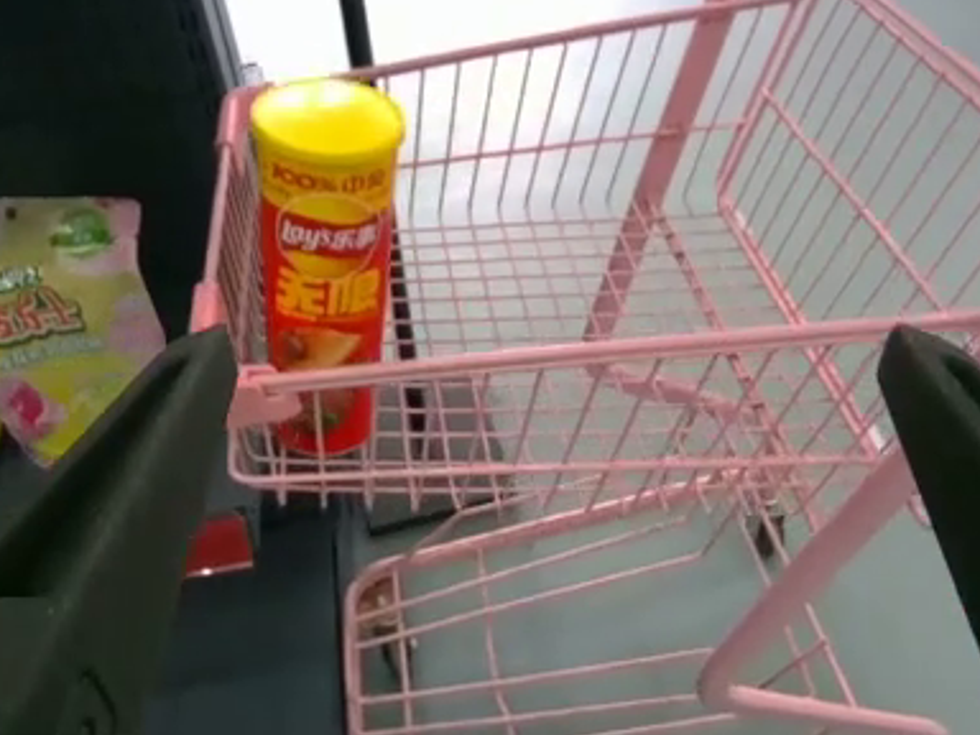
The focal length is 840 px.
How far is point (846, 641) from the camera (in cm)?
109.4
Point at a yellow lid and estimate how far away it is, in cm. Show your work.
Position in the image: (330, 118)
Edge pixels: (253, 121), (404, 121)
Apparent size = 404 - 253 = 151 px
Actual size ≈ 6.6 cm
Distance = focal length * actual size / apparent size = 840 * 6.6 / 151 = 36.7 cm
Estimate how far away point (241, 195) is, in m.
0.552
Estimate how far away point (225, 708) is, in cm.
91.8
